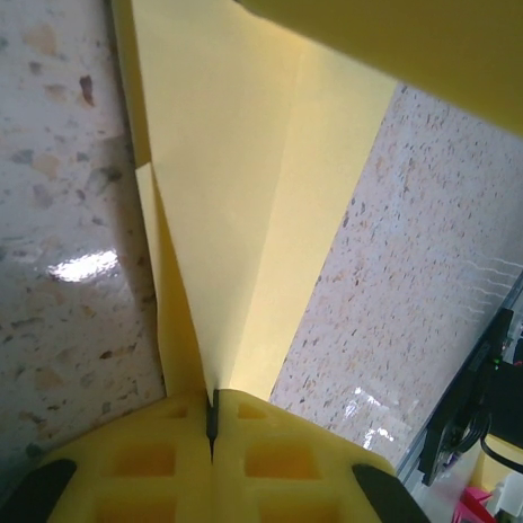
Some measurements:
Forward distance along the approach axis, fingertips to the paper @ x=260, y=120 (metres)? 0.018 m
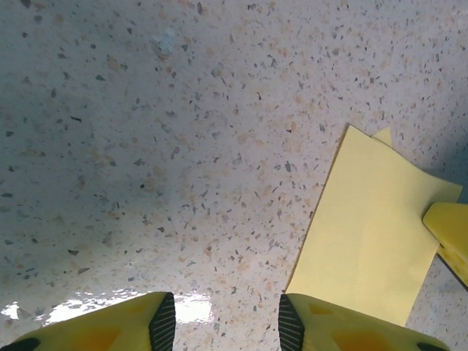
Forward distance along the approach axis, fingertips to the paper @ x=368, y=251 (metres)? 0.083 m
